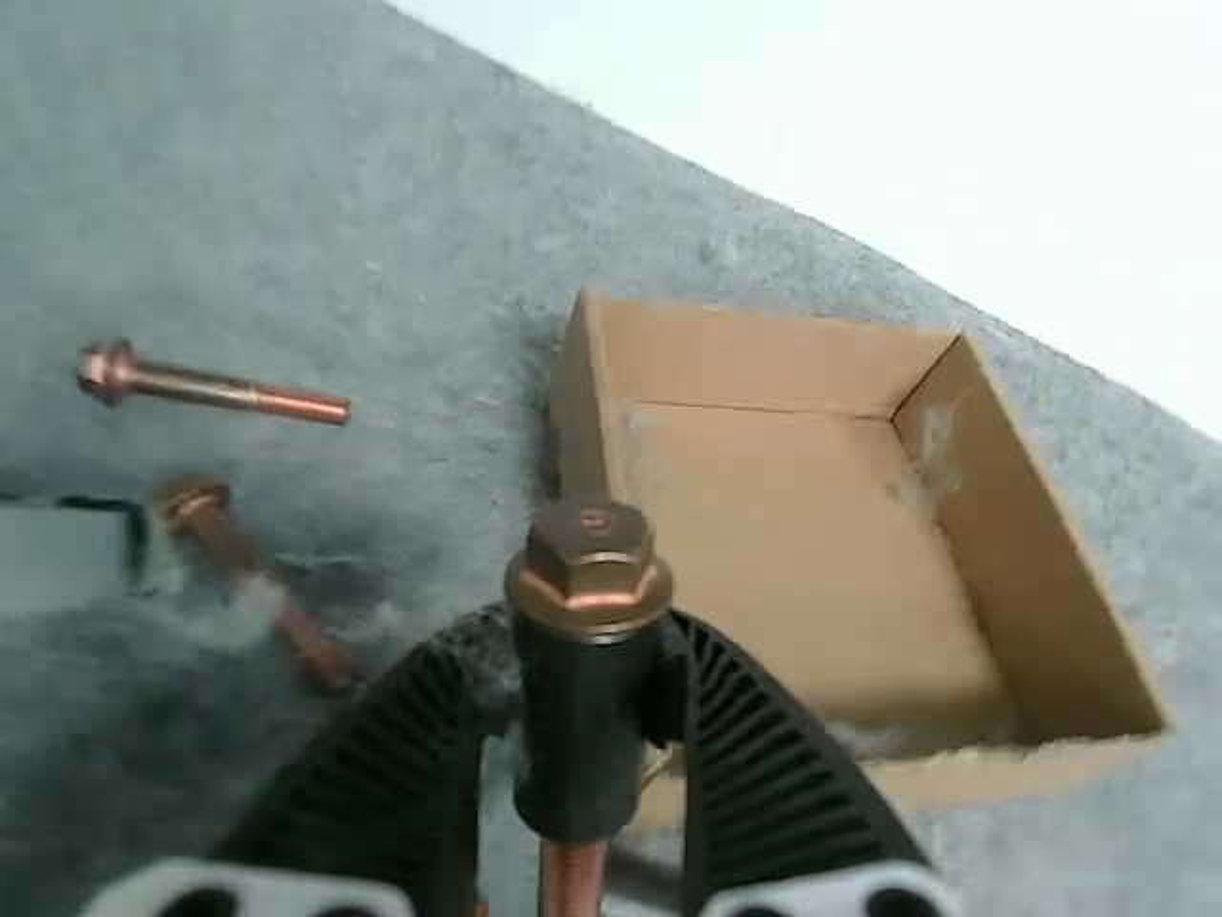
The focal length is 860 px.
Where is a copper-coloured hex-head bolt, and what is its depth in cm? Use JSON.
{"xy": [193, 501], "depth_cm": 23.4}
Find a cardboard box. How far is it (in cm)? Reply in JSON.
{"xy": [837, 482], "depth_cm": 32.9}
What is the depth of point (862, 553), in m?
0.31
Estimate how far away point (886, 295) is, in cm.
42.3
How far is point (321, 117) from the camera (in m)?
0.38
